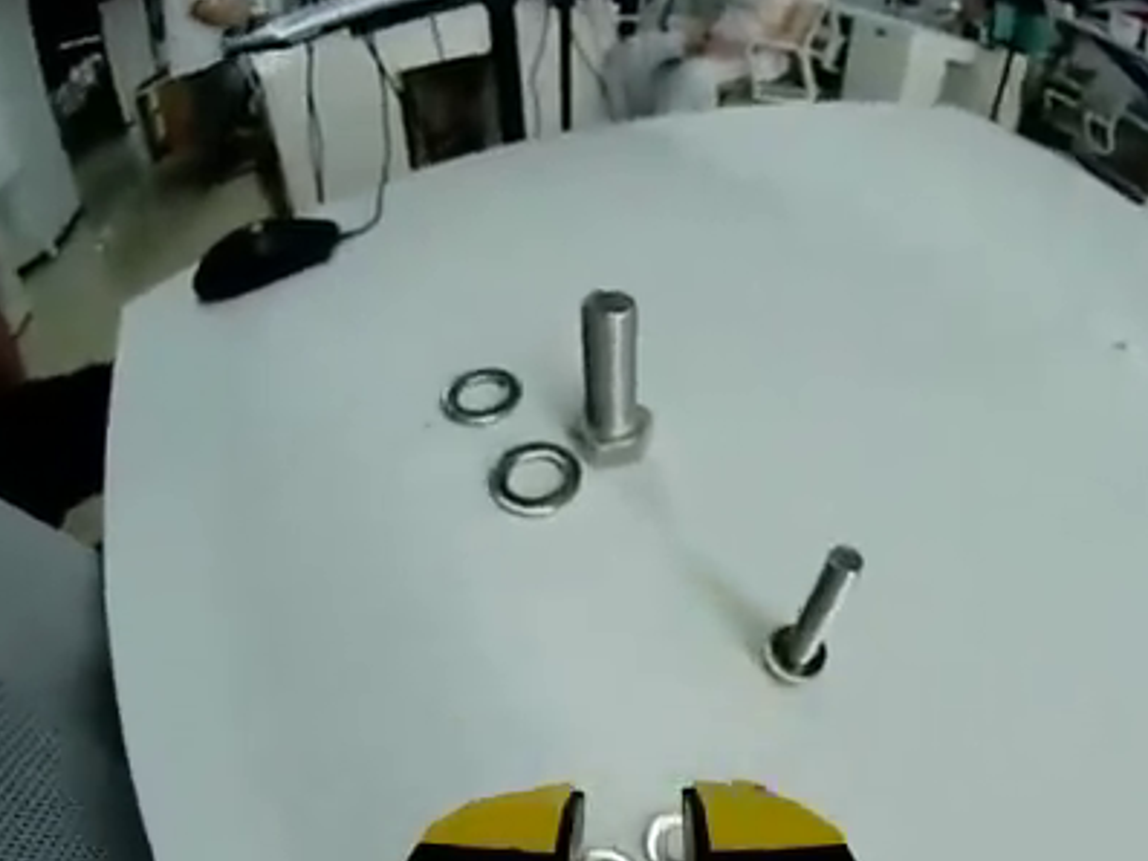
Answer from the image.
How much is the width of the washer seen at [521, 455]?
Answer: about 3.4cm
